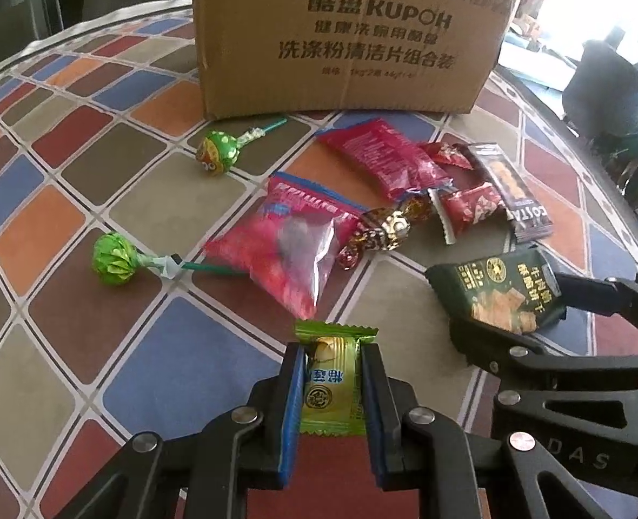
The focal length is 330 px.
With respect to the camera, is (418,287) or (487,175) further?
(487,175)

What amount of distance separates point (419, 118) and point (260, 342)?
0.222 m

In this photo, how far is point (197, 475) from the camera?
55mm

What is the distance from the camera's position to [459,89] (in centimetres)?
23.5

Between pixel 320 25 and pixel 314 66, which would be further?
pixel 314 66

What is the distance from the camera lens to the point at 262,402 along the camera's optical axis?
3.35 inches

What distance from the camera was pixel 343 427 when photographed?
0.332ft

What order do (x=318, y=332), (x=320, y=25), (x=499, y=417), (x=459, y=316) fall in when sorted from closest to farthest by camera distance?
(x=499, y=417) < (x=318, y=332) < (x=459, y=316) < (x=320, y=25)

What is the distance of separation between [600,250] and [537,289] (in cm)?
12.6

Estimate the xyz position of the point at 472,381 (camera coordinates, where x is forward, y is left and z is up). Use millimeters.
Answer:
(141, -74, -59)

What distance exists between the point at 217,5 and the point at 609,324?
323 millimetres

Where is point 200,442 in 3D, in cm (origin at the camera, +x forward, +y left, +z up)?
(6.5, 2.8, -4.2)

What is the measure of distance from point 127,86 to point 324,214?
0.258m

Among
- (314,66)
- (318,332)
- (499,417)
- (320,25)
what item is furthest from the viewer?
(314,66)

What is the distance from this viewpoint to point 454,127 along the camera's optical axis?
256 mm

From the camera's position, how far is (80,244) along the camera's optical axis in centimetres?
15.8

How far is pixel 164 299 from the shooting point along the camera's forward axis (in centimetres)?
14.8

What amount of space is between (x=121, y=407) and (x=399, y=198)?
0.179 meters

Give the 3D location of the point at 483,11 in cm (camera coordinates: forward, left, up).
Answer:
(16.9, -11.7, 18.2)

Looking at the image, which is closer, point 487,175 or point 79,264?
point 79,264

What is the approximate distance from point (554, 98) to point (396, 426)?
3.341m

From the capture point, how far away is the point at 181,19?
1.222 ft

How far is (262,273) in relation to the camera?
134mm
